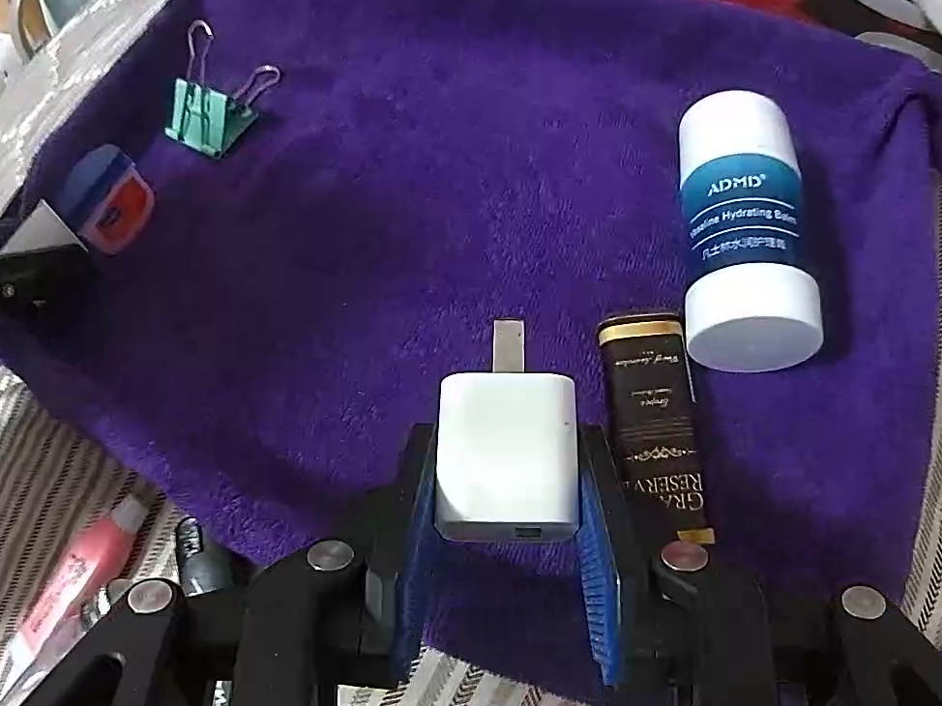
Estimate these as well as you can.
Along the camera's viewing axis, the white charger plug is 0.103 m out.
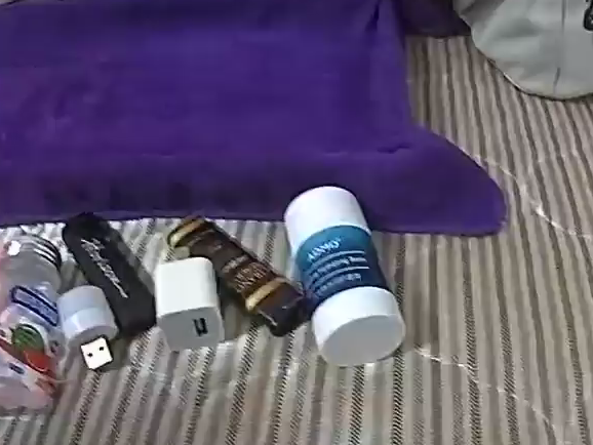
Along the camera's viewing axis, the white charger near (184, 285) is 0.259 m out.
